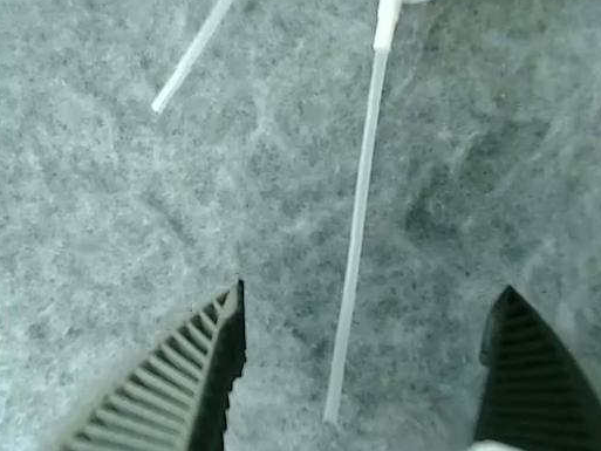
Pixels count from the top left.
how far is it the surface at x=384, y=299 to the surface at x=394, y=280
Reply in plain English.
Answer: About 5 mm, straight-line.
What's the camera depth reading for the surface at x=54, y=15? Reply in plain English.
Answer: The camera is 148 mm from the surface at x=54, y=15.
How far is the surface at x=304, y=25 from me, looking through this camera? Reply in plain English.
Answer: Approximately 137 mm.
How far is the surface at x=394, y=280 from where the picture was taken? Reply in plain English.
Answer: I'd say 131 mm.
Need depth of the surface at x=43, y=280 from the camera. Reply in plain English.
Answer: 146 mm, roughly.
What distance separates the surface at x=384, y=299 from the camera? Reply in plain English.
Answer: Somewhere near 131 mm.
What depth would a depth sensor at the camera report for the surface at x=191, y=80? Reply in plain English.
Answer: Estimated at 141 mm.
